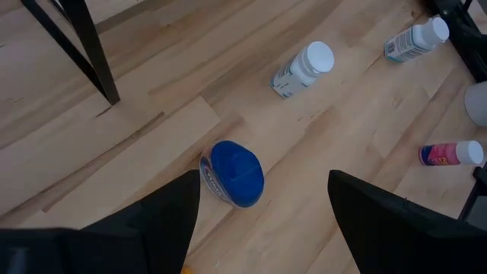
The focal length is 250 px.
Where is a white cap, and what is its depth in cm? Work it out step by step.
Location: (469, 149)
Edges: (469, 141), (469, 164)
Span in pixels = 164 - 141 = 23 px
Real span ≈ 3.6 cm
Distance from the camera = focal length * real span / span in pixels = 250 * 3.6 / 23 = 39.1 cm
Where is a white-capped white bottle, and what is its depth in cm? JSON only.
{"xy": [313, 62], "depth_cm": 28.3}
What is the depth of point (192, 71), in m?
0.315
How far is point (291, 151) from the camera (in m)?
0.353
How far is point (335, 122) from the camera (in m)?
0.390
